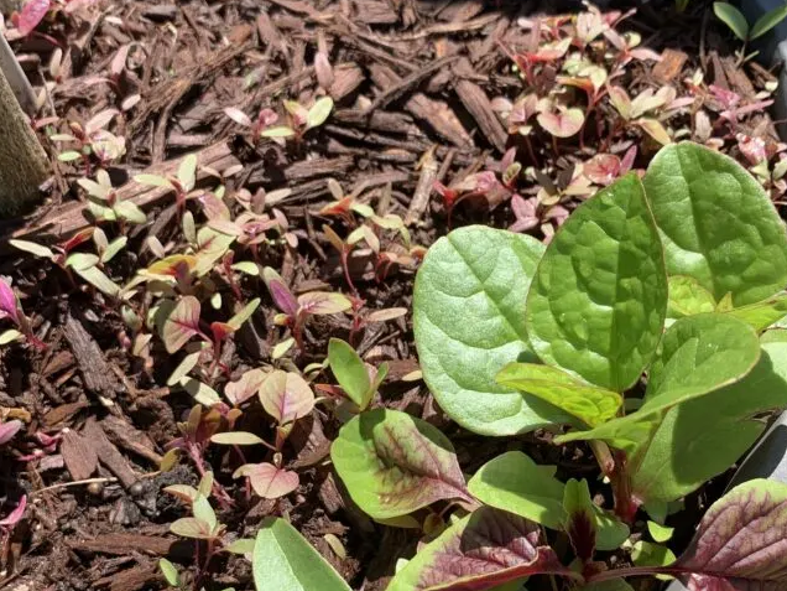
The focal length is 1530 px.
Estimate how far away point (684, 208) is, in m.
0.49
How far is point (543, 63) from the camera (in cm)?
59.2
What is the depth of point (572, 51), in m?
0.60
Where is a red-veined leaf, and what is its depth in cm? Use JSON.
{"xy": [769, 576], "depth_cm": 45.2}
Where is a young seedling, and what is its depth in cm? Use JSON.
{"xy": [746, 26], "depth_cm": 60.0}
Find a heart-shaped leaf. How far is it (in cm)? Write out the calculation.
Pixel: (602, 290)
Opposite edges: (585, 379), (624, 176)
Apparent size = sqrt((624 - 585)^2 + (379 - 176)^2) = 207 px
True size ≈ 6.3 cm
Depth = focal length * true size / apparent size = 1530 * 6.3 / 207 = 46.6 cm
